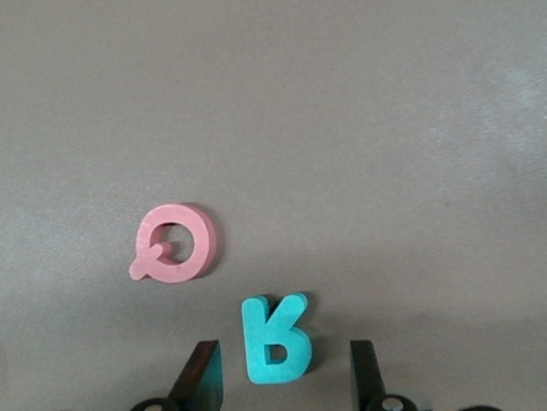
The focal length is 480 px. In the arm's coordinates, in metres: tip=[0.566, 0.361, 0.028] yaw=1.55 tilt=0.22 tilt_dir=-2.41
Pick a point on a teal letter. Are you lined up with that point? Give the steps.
Teal letter: pixel (266, 331)
Spot straight below the gripper: (296, 344)
Error right in the picture ~ -0.012 m
Error up in the picture ~ 0.005 m
Picture right, in the arm's axes = (cos(yaw), sin(yaw)) = (cos(1.55), sin(1.55)) = (0.021, 1.000)
Picture up, in the arm's axes = (-sin(yaw), cos(yaw)) = (-1.000, 0.021)
Move = error right * picture right + error up * picture up = -0.012 * (0.021, 1.000) + 0.005 * (-1.000, 0.021) = (-0.005, -0.012) m
New position = tip + move = (0.566, 0.361) + (-0.005, -0.012) = (0.561, 0.349) m
Length of the move = sqrt((-0.005)**2 + (-0.012)**2) = 0.013 m
Lined up (within 0.02 m)? 0.013 < 0.02, so yes
